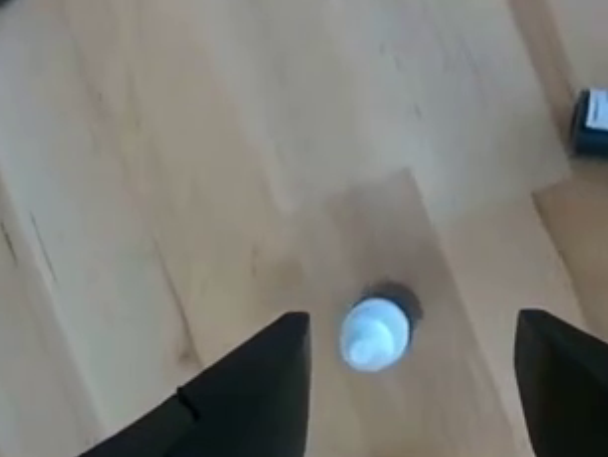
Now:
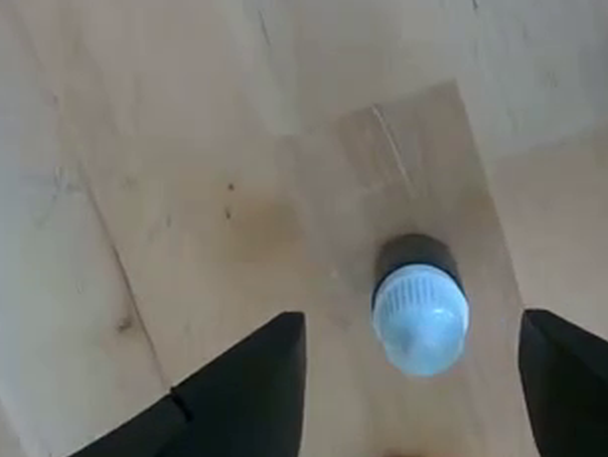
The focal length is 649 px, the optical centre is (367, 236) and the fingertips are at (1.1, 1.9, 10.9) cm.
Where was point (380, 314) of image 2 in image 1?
[364, 344]
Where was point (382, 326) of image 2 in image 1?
[366, 353]
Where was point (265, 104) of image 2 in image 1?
[277, 191]
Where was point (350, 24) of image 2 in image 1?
[333, 133]
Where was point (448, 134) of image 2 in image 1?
[406, 205]
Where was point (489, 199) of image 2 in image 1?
[440, 253]
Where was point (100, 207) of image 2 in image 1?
[168, 270]
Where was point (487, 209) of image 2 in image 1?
[440, 260]
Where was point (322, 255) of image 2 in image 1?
[321, 299]
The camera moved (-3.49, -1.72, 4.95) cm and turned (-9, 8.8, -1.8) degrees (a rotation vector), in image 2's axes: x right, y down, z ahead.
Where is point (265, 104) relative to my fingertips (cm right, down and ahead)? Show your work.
Match in image 1: (277, 191)
Lens distortion: small
With the camera's turn undone = (277, 191) rotated by (9, -8.8, 1.8) degrees = (172, 78)
Disparity in x = 172 - 265 = -93 px
Pixels from centre = 172 - 367 = -195 px
Depth = (focal length × move right - pixels from centre × move ahead) / disparity = (649 × (-3.49) - (-195) × 4.95) / (-93) = (-2265.01 - (-965.25)) / (-93) = -1299.76 / (-93) = 14.0 cm
Right of the camera = (x - centre x) × depth / focal length = (265 - 367) × 14.0 / 649 = -2.2 cm
Down from the camera = (y - centre y) × depth / focal length = (104 - 236) × 14.0 / 649 = -2.8 cm
From the fingertips = (right, down, depth) - fingertips = (-2.2, -2.8, 14.0) - (1.1, 1.9, 10.9) = (-3.3, -4.7, 3.1) cm
Between the fingers? no
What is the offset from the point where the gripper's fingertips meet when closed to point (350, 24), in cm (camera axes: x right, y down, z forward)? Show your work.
Match in image 1: (333, 133)
Lens distortion: small
With the camera's turn undone = (333, 133) rotated by (9, -8.8, 1.8) degrees = (233, 19)
Disparity in x = 233 - 350 = -117 px
Pixels from centre = 233 - 367 = -134 px
Depth = (focal length × move right - pixels from centre × move ahead) / disparity = (649 × (-3.49) - (-134) × 4.95) / (-117) = (-2265.01 - (-663.3)) / (-117) = -1601.71 / (-117) = 13.7 cm
Right of the camera = (x - centre x) × depth / focal length = (350 - 367) × 13.7 / 649 = -0.4 cm
Down from the camera = (y - centre y) × depth / focal length = (24 - 236) × 13.7 / 649 = -4.5 cm
From the fingertips = (right, down, depth) - fingertips = (-0.4, -4.5, 13.7) - (1.1, 1.9, 10.9) = (-1.5, -6.4, 2.8) cm
Between the fingers? no
